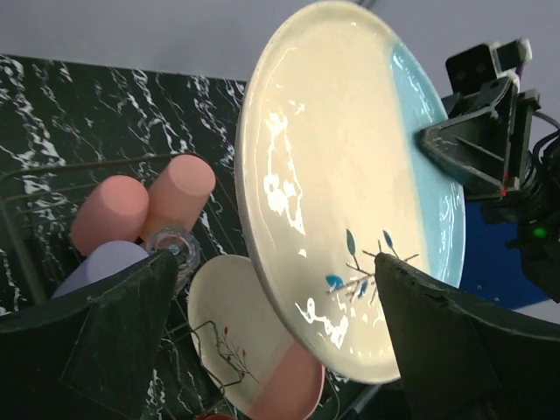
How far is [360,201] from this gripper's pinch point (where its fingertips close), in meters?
0.063

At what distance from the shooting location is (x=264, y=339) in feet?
1.264

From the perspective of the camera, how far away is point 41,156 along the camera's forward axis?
1.562 ft

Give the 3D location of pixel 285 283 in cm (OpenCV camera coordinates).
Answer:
(0.2, 2.9, 13.8)

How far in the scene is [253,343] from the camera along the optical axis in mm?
397

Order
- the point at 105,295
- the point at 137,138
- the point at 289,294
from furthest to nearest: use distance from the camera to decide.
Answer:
the point at 137,138
the point at 289,294
the point at 105,295

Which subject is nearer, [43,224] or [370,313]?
[370,313]

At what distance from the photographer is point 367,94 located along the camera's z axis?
0.199 metres

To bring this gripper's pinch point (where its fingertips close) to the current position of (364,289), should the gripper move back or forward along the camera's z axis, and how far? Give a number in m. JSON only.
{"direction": "forward", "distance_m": 0.025}

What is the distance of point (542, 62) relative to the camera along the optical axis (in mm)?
614

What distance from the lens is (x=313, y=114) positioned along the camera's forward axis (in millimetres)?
166

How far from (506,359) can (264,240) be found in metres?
0.086

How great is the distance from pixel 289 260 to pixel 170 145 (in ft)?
1.779

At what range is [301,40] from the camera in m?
0.158

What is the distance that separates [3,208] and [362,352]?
0.466 m

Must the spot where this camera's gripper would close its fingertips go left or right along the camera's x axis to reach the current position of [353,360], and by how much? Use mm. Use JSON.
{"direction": "right", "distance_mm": 36}

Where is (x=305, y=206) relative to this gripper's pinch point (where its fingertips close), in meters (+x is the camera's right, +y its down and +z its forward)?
(0.013, -0.023, 0.007)

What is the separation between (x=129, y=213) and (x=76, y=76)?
14.07 inches

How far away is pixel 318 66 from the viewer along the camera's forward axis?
0.168 meters

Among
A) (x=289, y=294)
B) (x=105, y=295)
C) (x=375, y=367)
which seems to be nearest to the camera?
(x=105, y=295)

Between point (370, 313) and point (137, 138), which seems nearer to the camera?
point (370, 313)

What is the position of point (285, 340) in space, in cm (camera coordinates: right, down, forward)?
(0.5, 13.8, 36.7)

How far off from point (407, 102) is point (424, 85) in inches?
0.96

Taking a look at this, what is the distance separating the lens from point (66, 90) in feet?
1.806

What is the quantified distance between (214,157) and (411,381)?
2.011 feet

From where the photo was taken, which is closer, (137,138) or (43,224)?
(43,224)

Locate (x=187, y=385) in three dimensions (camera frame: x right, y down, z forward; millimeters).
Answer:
(-122, 225, 442)
